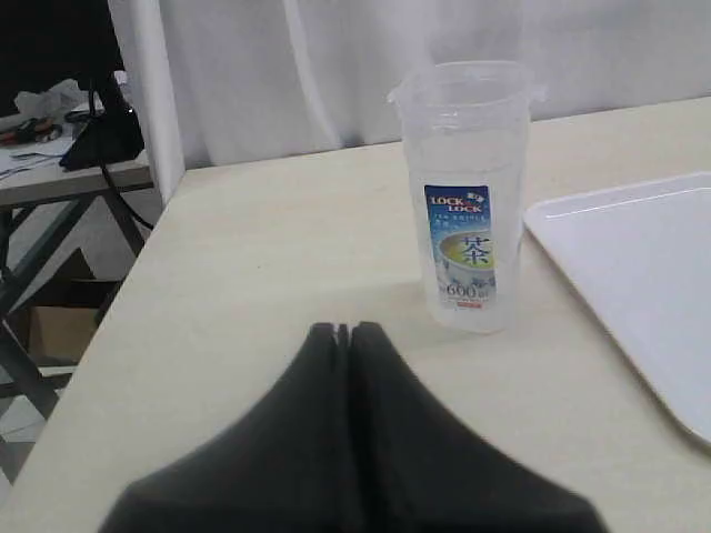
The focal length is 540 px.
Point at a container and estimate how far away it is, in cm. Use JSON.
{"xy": [462, 111], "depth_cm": 28.9}
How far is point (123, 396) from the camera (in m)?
0.380
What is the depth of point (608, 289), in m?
0.394
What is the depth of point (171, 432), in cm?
34.7
